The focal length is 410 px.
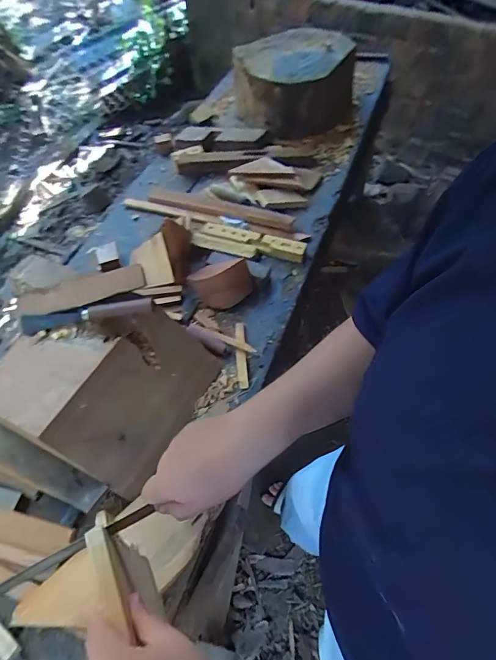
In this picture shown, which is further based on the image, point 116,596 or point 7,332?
point 7,332

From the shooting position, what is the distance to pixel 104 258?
1085mm

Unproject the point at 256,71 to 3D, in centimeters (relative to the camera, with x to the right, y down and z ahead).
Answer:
(2.6, -74.8, 117.7)

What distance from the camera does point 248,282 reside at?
95.0 cm

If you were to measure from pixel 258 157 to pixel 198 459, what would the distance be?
109.3 centimetres

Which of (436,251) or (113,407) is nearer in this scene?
(436,251)

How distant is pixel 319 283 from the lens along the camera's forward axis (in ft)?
5.465

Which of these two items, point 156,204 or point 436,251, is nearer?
point 436,251

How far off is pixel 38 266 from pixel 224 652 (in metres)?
1.057

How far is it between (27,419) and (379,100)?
4.674 ft

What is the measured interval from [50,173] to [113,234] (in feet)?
4.920

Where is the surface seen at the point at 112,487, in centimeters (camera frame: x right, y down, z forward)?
(-23.3, 27.0, 69.8)

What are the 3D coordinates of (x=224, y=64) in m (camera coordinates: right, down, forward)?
(-0.121, -1.370, 2.097)

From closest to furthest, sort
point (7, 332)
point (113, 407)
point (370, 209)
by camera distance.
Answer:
1. point (113, 407)
2. point (7, 332)
3. point (370, 209)

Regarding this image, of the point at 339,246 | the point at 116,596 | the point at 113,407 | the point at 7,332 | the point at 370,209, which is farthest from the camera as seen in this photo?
the point at 370,209

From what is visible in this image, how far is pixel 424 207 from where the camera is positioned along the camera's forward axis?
1871mm

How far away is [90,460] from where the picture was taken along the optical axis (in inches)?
27.12

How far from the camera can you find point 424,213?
183.5cm

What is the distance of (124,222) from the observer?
3.874 feet

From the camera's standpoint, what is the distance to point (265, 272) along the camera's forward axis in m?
0.972

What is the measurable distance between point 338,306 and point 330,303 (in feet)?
0.156

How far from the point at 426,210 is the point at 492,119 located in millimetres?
440

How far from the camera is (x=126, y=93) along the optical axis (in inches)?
91.23
